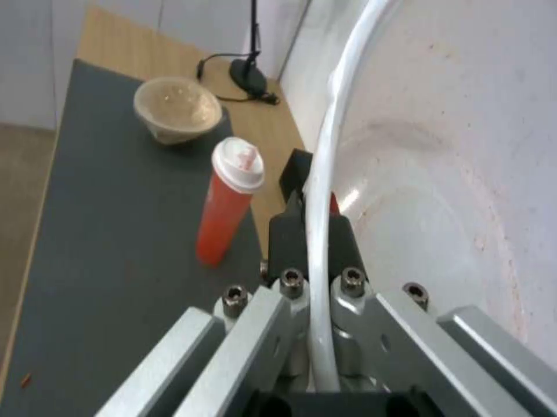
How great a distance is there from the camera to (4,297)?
1.005 metres

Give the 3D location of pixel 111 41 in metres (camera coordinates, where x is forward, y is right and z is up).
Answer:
(0.810, -0.489, 0.363)

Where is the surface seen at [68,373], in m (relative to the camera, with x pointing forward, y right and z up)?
(0.375, -0.284, -0.168)

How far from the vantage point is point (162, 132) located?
61.6 cm

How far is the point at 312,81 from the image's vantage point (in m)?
1.001

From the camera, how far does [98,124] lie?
0.627 meters

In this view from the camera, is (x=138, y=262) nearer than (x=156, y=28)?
Yes

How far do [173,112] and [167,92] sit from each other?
3.6 cm

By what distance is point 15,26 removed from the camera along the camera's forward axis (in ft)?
3.801

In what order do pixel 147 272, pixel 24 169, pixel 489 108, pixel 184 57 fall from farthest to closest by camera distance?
1. pixel 24 169
2. pixel 184 57
3. pixel 147 272
4. pixel 489 108

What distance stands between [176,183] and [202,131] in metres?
0.111

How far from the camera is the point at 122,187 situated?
57.0cm

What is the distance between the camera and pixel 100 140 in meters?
0.607

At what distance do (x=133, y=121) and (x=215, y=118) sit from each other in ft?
0.644

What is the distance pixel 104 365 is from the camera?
397 mm

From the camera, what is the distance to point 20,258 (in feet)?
3.566

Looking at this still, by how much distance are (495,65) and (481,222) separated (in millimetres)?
77

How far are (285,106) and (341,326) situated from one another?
1.051 metres

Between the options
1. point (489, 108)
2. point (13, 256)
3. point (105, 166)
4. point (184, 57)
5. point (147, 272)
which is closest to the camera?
point (489, 108)

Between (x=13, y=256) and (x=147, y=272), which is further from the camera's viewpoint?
(x=13, y=256)

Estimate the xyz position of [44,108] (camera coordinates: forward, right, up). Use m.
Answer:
(1.362, -1.150, 0.367)

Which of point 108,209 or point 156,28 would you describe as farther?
point 156,28

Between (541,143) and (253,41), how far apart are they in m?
0.966
